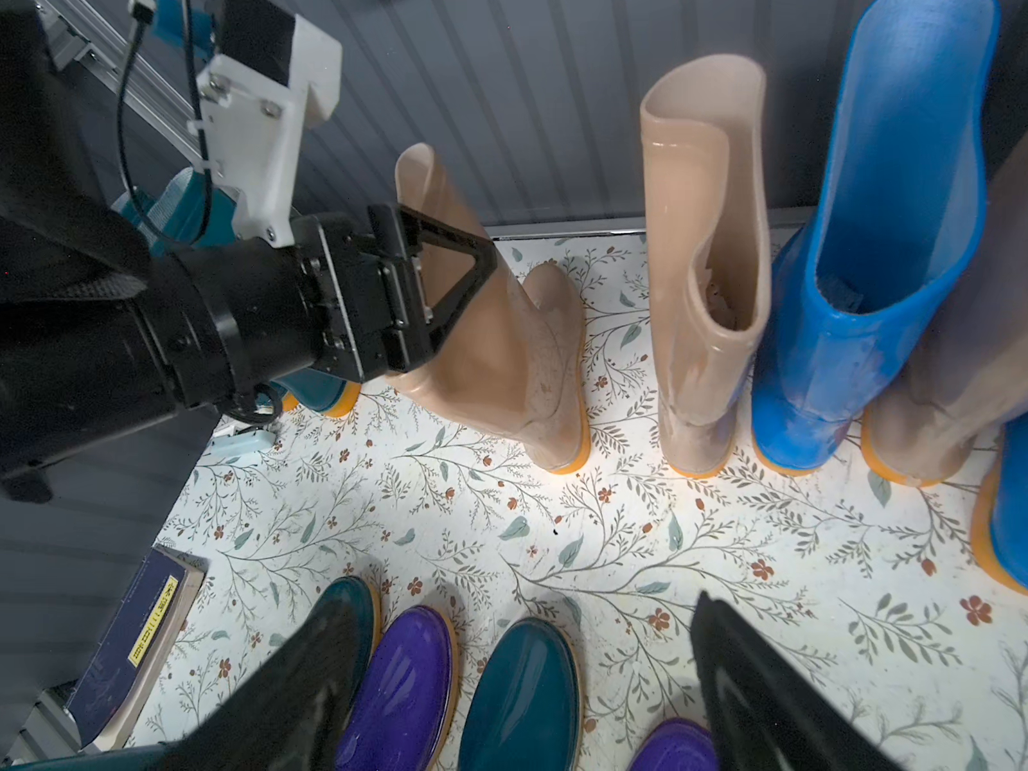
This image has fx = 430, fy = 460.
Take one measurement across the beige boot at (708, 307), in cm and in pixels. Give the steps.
True size ≈ 27.6 cm
Edge pixels: (702, 58), (712, 473)
Apparent size = sqrt((712 - 702)^2 + (473 - 58)^2) = 415 px
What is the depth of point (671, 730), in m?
0.301
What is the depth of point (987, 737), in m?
0.270
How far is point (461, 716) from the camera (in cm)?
38.0
